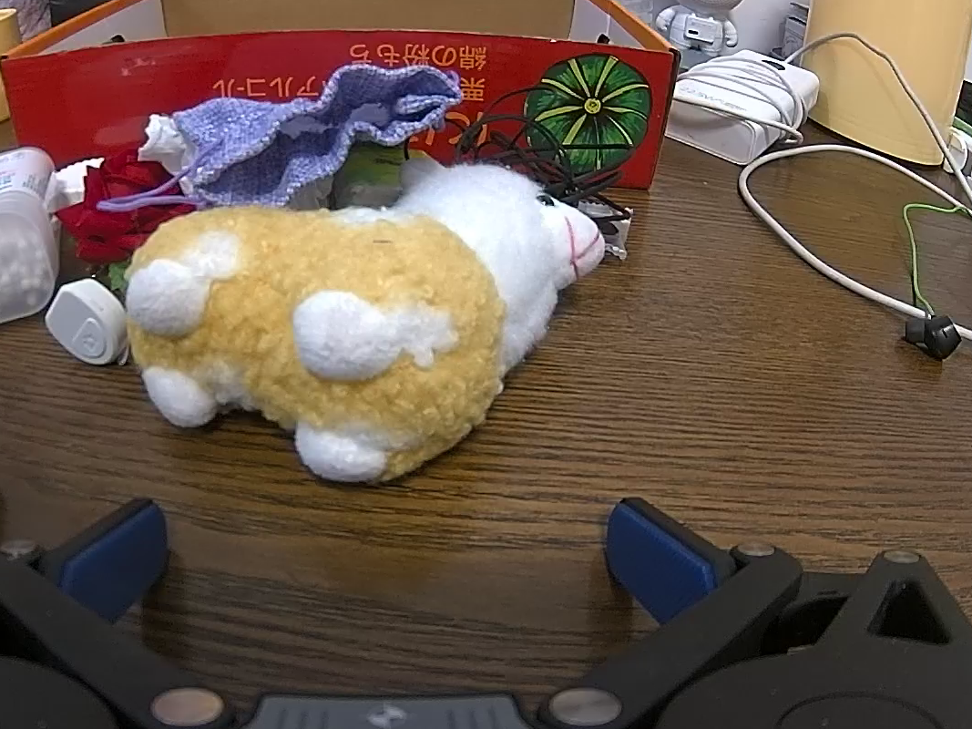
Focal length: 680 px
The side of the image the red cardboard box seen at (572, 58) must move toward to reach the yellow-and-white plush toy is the left.
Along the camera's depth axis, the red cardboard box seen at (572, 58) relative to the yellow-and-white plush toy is farther.
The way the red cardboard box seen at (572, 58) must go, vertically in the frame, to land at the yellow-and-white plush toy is down.
